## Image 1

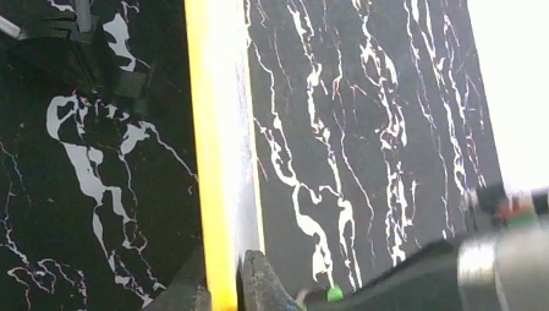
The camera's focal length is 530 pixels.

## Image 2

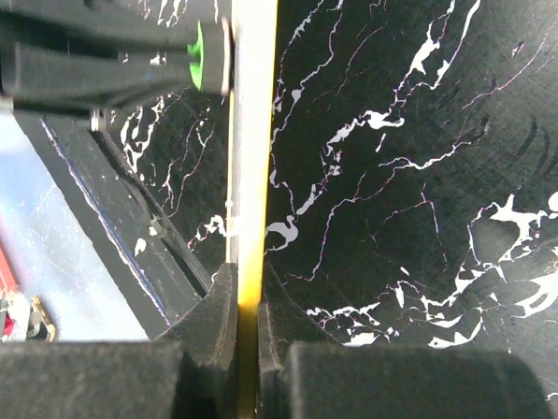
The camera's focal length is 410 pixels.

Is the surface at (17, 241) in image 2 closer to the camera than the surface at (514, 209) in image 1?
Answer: no
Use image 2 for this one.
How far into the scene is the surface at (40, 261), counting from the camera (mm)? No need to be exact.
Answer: 625
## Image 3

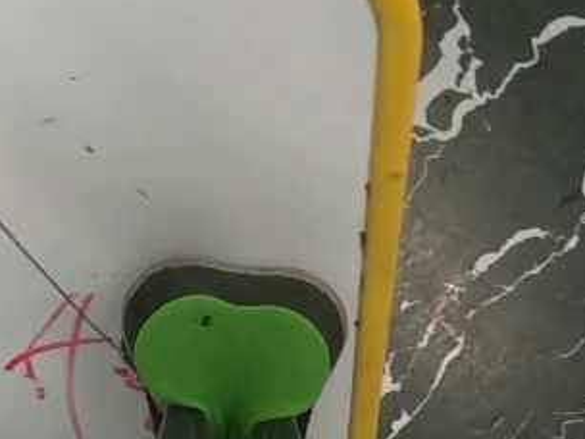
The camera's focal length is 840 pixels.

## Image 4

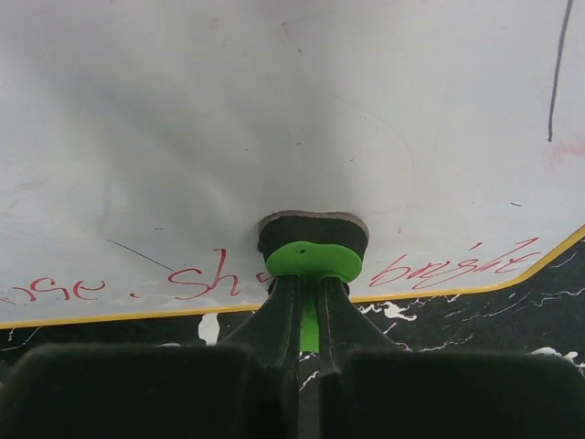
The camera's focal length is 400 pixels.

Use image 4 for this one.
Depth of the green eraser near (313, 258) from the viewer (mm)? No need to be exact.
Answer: 130
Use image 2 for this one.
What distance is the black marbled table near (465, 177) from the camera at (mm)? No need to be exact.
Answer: 206
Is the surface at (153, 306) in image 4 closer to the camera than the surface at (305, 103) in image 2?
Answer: yes
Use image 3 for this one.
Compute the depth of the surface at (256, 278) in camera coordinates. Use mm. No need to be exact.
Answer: 133
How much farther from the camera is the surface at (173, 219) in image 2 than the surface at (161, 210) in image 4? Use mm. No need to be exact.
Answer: 233
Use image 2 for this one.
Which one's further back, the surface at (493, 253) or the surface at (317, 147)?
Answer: surface at (317, 147)
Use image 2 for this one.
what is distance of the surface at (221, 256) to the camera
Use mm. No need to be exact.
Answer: 337
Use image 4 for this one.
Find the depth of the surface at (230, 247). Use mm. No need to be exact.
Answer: 156
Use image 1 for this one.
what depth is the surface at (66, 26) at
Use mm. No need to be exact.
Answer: 205
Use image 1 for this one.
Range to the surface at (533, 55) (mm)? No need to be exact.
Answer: 662
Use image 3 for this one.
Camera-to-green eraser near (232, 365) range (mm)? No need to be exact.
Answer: 127
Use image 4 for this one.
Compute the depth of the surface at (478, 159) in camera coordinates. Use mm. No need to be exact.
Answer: 122
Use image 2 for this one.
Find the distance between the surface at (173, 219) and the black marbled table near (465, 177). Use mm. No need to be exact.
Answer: 251
